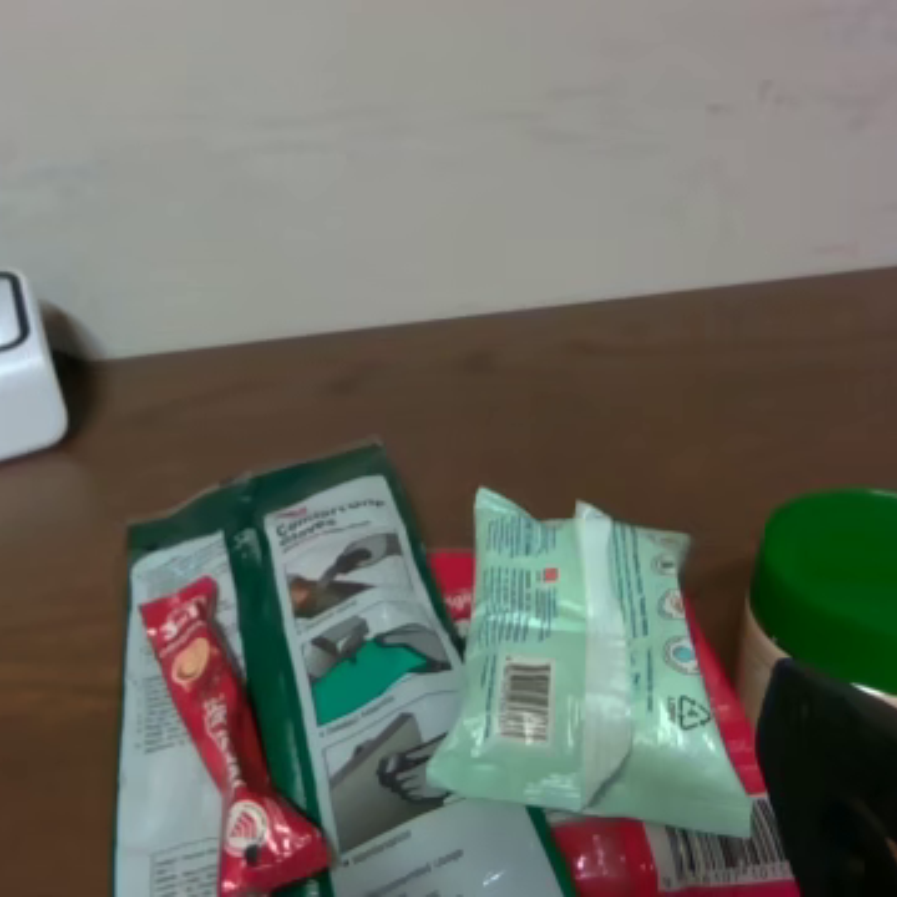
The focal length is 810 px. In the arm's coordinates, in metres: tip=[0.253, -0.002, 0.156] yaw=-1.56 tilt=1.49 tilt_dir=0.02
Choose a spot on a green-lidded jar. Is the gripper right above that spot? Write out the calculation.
Green-lidded jar: at (890, 589)
Spot straight below the gripper: below the picture
Gap right in the picture ≈ 0.140 m
Gap up in the picture ≈ 0.108 m
Picture right, in the arm's axes = (cos(yaw), sin(yaw)) = (cos(-1.56), sin(-1.56)) = (0.011, -1.000)
Picture up, in the arm's axes = (-sin(yaw), cos(yaw)) = (1.000, 0.011)
Move = gap right · picture right + gap up · picture up = 0.140 · (0.011, -1.000) + 0.108 · (1.000, 0.011) = (0.110, -0.139) m
Goal = tip + move = (0.253, -0.002) + (0.110, -0.139) = (0.363, -0.141) m
Distance to move = √(0.110² + (-0.139)²) = 0.177 m
Lined up (within 0.02 m)? 0.177 ≥ 0.02, so no
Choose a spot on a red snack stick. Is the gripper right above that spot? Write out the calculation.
Red snack stick: at (272, 843)
Spot straight below the gripper: below the picture
Gap right in the picture ≈ -0.038 m
Gap up in the picture ≈ 0.079 m
Picture right, in the arm's axes = (cos(yaw), sin(yaw)) = (cos(-1.56), sin(-1.56)) = (0.011, -1.000)
Picture up, in the arm's axes = (-sin(yaw), cos(yaw)) = (1.000, 0.011)
Move = gap right · picture right + gap up · picture up = -0.038 · (0.011, -1.000) + 0.079 · (1.000, 0.011) = (0.079, 0.039) m
Goal = tip + move = (0.253, -0.002) + (0.079, 0.039) = (0.332, 0.037) m
Distance to move = √(0.079² + 0.039²) = 0.088 m
Lined up (within 0.02 m)? 0.088 ≥ 0.02, so no
